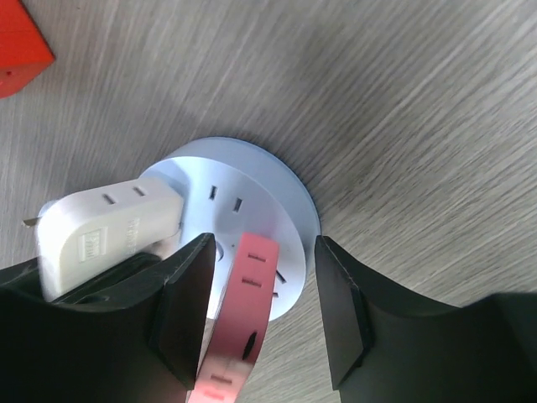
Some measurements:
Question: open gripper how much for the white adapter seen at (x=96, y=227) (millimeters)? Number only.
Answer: 33

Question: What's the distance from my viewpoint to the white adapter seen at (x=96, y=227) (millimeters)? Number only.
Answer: 117

